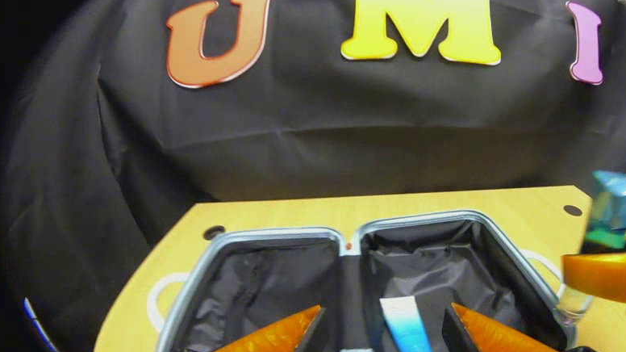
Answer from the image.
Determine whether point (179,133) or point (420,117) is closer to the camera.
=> Of point (179,133) and point (420,117), nearest the camera position is point (420,117).
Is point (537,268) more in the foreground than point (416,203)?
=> Yes
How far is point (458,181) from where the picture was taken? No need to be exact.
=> The camera depth at point (458,181) is 54 cm.
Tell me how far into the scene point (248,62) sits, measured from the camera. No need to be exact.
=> Relative to the camera, point (248,62) sits at a depth of 52 cm.
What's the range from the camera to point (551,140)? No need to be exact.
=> The distance between the lens and point (551,140) is 43 cm.
